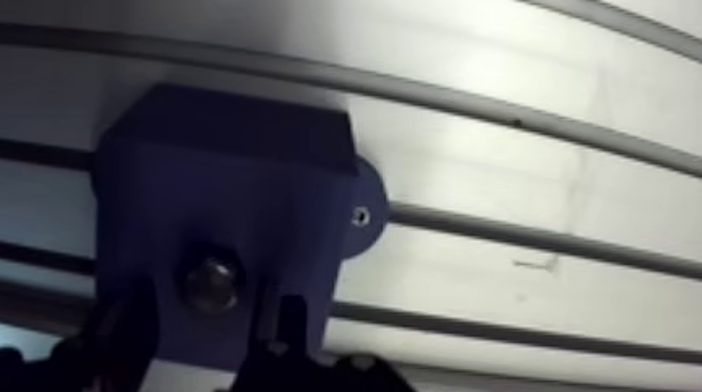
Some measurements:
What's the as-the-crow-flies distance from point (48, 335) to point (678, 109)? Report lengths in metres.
0.296
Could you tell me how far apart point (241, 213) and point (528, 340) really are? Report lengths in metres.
0.173
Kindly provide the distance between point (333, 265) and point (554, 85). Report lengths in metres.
0.121
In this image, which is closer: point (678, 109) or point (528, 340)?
point (678, 109)
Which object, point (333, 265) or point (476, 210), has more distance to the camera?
point (476, 210)
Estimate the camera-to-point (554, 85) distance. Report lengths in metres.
0.235
